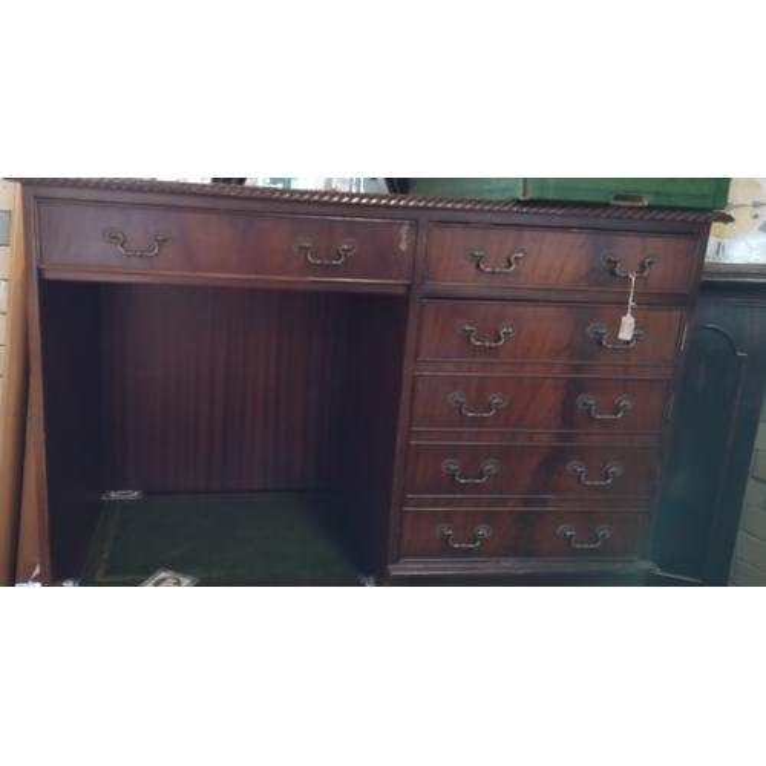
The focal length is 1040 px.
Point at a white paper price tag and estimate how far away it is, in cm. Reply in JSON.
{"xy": [628, 316], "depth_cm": 176.1}
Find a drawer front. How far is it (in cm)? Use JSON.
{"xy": [224, 242], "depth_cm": 167.4}
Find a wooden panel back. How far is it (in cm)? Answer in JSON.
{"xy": [222, 389], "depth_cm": 222.6}
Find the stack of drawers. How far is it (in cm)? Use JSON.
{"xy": [541, 392], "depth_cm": 181.5}
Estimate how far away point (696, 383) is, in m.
1.978
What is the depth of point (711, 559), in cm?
204.2
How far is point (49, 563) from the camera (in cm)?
173.3
